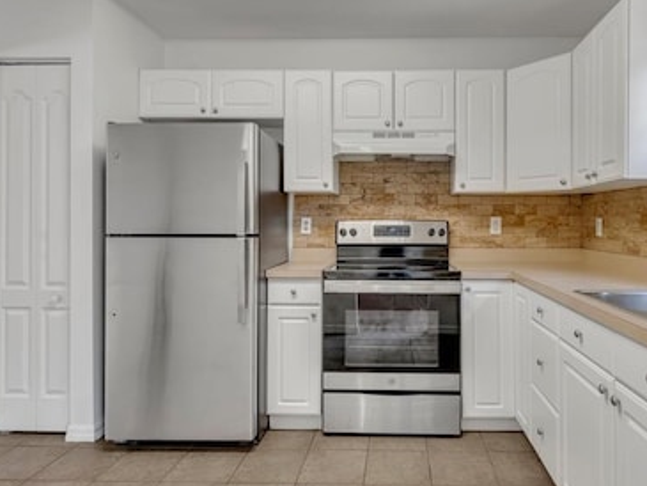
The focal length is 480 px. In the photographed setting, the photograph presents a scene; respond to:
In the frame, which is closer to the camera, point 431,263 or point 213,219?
point 213,219

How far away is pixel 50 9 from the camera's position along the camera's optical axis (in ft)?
9.27

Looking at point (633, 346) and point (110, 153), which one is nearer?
point (633, 346)

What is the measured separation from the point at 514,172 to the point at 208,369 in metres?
2.08

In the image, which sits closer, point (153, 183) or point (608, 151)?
point (608, 151)

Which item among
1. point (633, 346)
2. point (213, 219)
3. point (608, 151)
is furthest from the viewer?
point (213, 219)

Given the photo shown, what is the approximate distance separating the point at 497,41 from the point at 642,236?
5.48 ft

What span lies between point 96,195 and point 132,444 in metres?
1.36

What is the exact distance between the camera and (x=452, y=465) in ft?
7.75

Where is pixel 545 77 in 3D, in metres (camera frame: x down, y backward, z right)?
(-0.97, -2.58, 1.29)

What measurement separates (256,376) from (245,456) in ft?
1.29

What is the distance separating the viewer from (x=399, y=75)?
2.94m

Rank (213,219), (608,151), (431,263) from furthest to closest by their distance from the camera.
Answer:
(431,263), (213,219), (608,151)

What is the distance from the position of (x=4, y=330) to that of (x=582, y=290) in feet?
10.0

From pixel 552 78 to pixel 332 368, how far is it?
2070mm

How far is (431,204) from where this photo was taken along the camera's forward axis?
323 cm

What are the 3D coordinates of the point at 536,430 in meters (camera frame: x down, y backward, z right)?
(0.91, -2.25, 1.05)

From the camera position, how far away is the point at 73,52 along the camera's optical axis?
9.21ft

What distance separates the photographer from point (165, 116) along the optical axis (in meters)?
3.22

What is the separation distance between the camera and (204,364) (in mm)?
2675

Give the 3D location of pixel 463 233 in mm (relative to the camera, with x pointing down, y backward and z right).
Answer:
(-71, -3205, 984)

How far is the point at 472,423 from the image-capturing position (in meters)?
2.70

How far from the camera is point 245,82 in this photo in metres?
3.11
